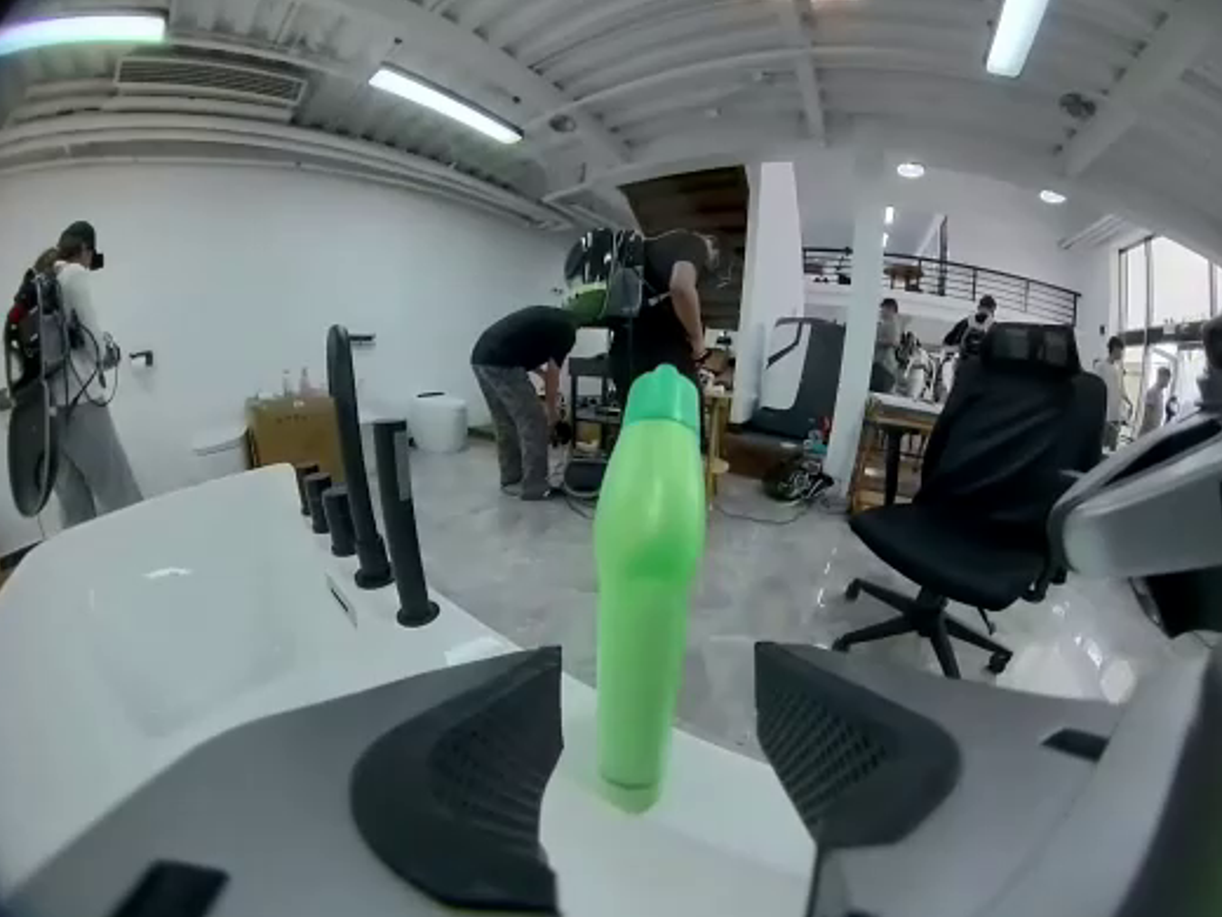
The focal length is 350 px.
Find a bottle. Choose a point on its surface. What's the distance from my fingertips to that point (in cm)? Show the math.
Where the fingertips would meet: at (684, 643), depth ≈ 11.0 cm
Bottle: at (649, 513), depth ≈ 11.9 cm
Ahead = object depth − fingertip depth = 11.9 − 11.0 = 0.9 cm
Right of the fingertips ≈ -1.1 cm
Down from the fingertips ≈ -4.2 cm
Distance = √(ahead² + right² + down²) = √(0.9² + (-1.1)² + (-4.2)²) = 4.4 cm
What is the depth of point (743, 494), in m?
2.39
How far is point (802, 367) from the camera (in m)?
2.76
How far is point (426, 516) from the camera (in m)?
1.72
